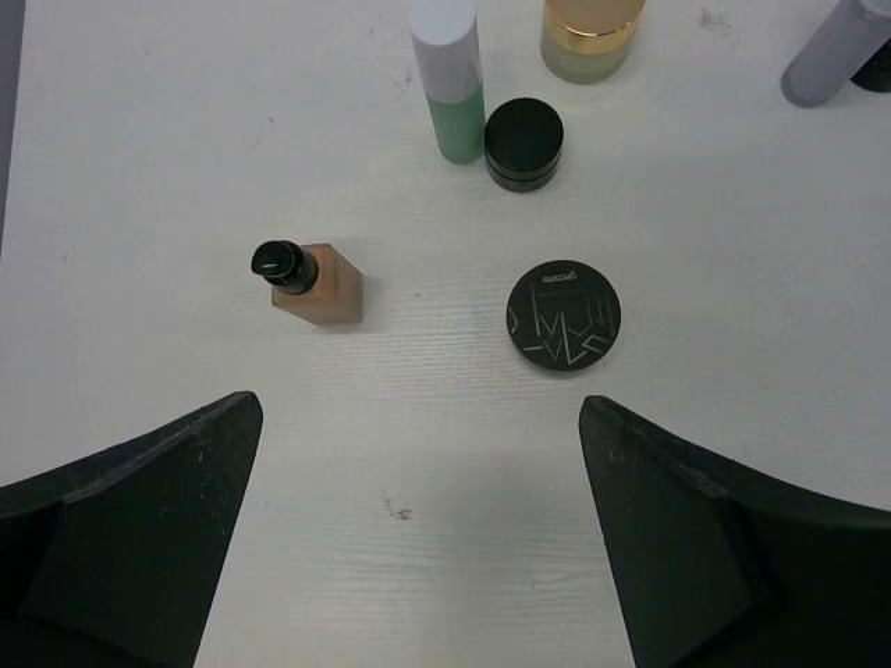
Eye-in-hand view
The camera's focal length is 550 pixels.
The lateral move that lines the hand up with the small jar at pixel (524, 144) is 5.1 centimetres right.
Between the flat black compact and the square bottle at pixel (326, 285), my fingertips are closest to the square bottle.
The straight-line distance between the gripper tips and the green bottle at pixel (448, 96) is 18.2 centimetres.
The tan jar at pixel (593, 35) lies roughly 25.2 centimetres from the fingertips.
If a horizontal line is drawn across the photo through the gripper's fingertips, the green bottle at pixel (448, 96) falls above it.
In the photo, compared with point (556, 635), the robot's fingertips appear higher.
